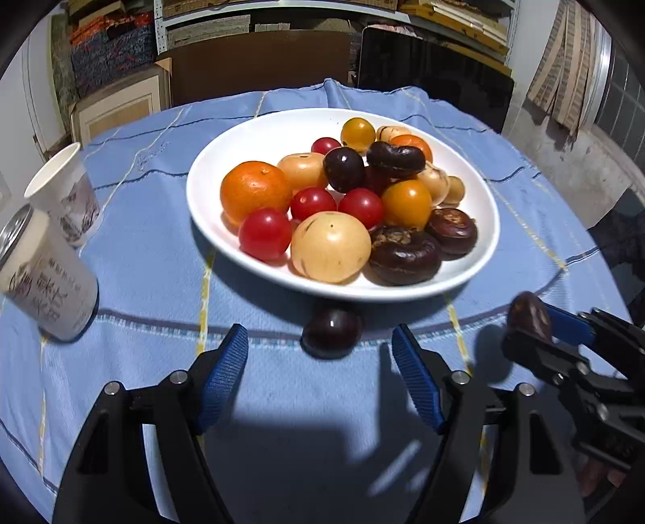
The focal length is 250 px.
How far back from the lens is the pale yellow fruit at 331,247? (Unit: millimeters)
120 mm

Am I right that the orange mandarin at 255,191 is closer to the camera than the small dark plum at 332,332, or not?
no

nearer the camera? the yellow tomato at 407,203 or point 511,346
point 511,346

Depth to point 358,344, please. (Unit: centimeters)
13.2 cm

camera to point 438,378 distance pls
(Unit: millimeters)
73 mm

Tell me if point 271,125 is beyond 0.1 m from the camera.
yes

